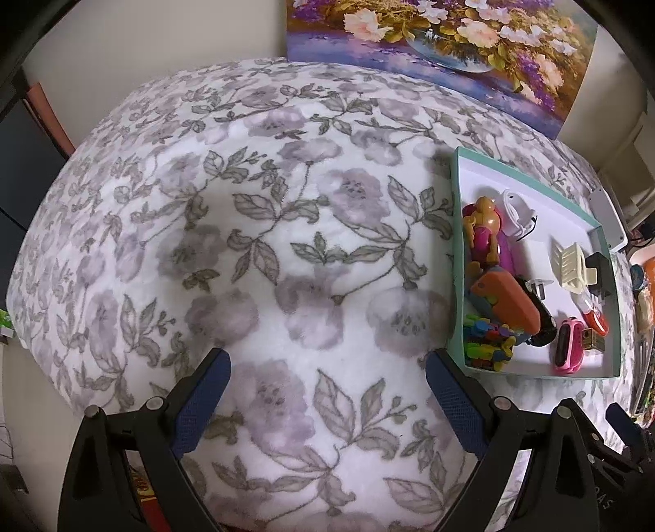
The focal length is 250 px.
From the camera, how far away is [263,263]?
0.208 metres

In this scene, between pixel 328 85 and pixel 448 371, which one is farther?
pixel 328 85

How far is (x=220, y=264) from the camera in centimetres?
20.8

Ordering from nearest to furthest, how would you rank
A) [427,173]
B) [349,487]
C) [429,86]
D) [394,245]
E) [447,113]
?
[349,487], [394,245], [427,173], [447,113], [429,86]

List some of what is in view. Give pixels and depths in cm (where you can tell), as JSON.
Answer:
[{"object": "pink watch", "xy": [569, 346]}, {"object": "teal-rimmed tray", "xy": [455, 262], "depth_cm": 19.6}]

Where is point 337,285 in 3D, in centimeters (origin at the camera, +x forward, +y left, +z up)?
(20.1, -0.9, -0.4)

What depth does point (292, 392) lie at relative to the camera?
17.2 cm

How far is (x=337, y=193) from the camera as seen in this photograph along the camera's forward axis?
9.17 inches

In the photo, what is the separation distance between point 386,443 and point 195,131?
42.8 centimetres

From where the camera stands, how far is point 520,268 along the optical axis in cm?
18.5

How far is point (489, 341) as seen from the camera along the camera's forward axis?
155 mm

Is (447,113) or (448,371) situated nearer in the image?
(448,371)

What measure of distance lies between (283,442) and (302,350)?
7.4 cm

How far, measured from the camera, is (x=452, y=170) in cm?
23.1

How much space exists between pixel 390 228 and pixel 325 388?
14.7cm

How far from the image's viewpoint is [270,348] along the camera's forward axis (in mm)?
184

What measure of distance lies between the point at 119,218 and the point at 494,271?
0.401 meters

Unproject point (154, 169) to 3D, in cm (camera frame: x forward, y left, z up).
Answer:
(25.2, 22.8, 14.8)
